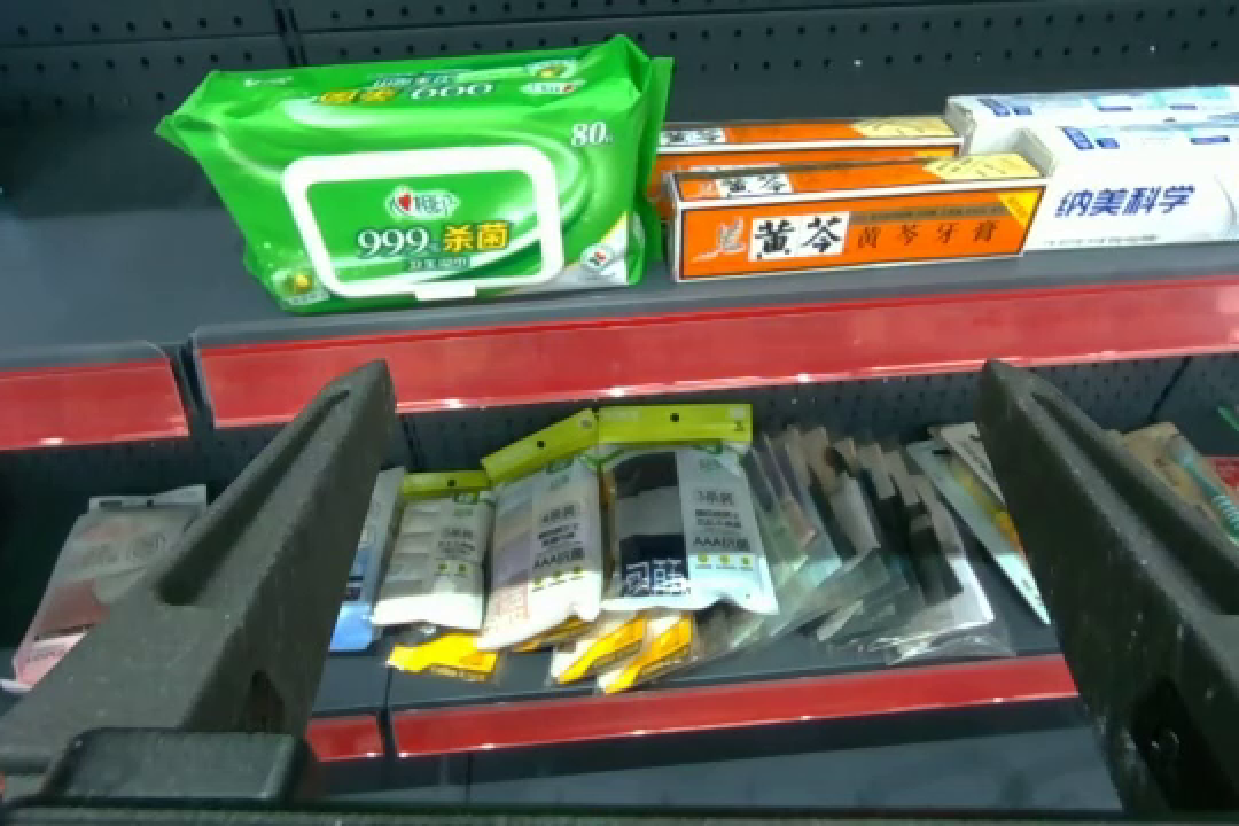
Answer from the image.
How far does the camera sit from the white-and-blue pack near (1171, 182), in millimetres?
410 mm

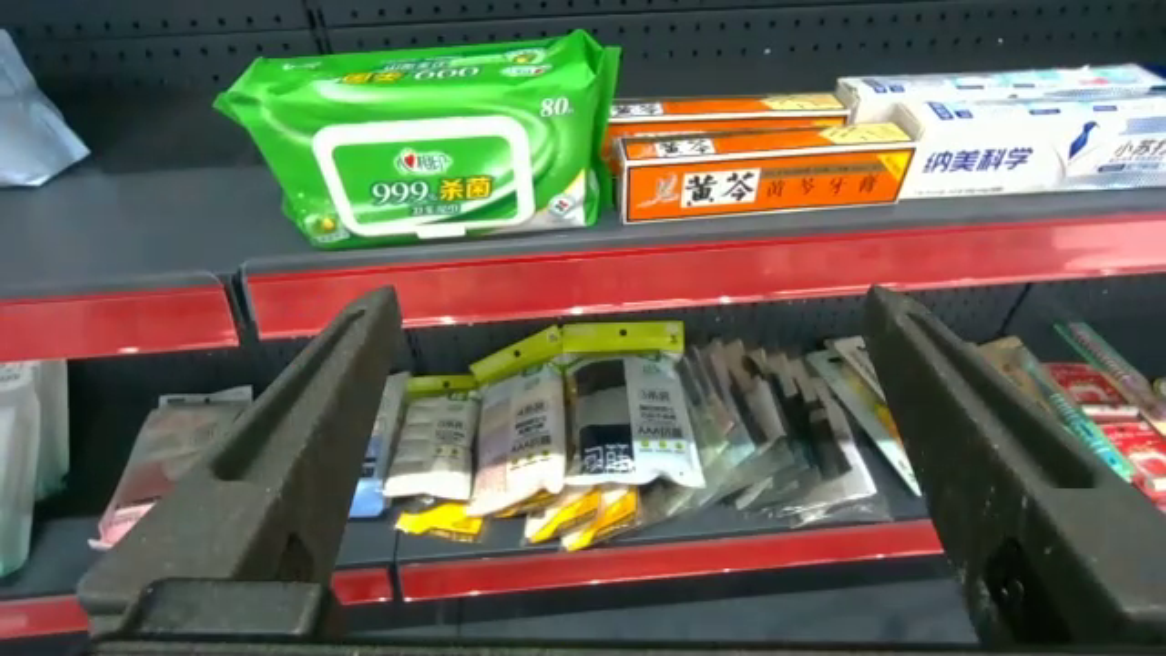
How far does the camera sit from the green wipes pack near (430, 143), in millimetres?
333 mm

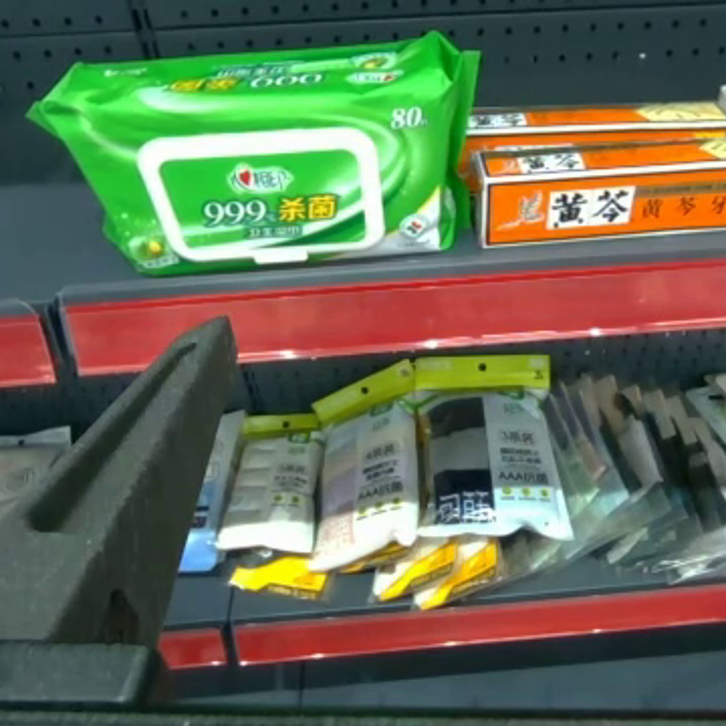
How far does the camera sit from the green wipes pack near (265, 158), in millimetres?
332 mm

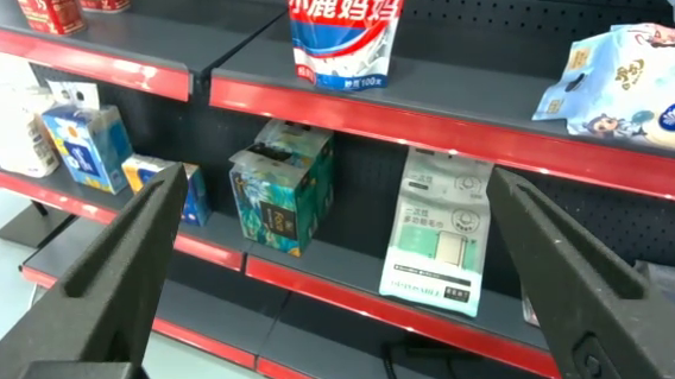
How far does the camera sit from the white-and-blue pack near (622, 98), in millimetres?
365 mm

